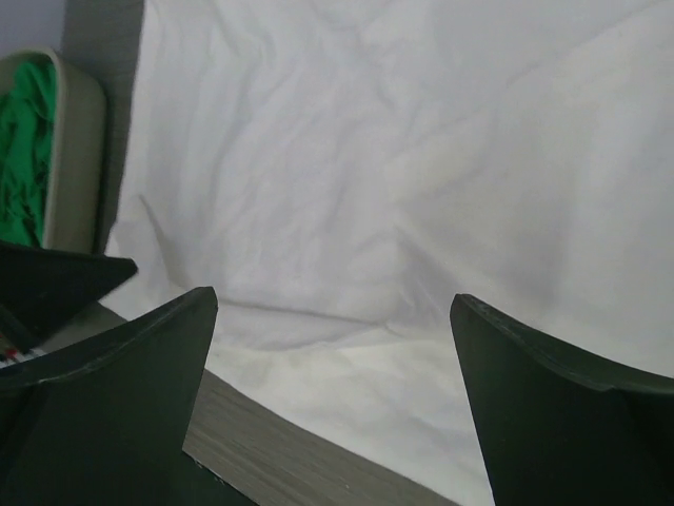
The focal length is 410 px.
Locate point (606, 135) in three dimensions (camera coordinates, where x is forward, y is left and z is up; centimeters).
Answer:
(20.9, -13.7, 6.0)

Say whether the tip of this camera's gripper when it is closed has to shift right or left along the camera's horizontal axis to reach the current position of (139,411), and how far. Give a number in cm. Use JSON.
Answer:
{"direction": "left", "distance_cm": 4.3}

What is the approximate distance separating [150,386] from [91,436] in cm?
2.4

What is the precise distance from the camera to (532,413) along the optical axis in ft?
0.29

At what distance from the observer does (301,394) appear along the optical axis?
304 millimetres

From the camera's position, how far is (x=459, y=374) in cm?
24.6

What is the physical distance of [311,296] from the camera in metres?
0.31

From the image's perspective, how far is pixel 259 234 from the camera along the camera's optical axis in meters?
0.34

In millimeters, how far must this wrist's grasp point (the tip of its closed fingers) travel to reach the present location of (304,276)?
165

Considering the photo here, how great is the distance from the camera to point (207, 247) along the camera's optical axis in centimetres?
37.6

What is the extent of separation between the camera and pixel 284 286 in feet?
1.06

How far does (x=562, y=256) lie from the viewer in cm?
22.0

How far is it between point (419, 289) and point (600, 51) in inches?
6.34

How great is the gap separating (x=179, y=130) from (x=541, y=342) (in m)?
0.40

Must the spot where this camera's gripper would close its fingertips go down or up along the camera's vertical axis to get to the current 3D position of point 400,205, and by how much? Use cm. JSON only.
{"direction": "up", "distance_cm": 4.9}

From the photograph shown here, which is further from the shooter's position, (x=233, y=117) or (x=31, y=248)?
(x=233, y=117)

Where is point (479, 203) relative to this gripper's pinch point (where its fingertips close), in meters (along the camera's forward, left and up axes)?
(0.095, -0.086, 0.047)

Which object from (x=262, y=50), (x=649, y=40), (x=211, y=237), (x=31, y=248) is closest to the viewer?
(x=649, y=40)

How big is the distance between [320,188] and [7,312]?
0.684 ft

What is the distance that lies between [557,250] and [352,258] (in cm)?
12.9

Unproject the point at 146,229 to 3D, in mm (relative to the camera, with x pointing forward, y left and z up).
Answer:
(422, 197, 24)

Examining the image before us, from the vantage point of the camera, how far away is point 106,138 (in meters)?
0.48

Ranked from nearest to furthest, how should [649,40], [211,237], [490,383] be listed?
[490,383] → [649,40] → [211,237]

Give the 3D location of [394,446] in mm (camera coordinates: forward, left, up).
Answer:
(264, -36, -125)

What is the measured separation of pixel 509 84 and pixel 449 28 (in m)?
0.06

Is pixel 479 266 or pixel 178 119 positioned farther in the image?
pixel 178 119

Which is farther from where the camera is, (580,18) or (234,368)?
(234,368)
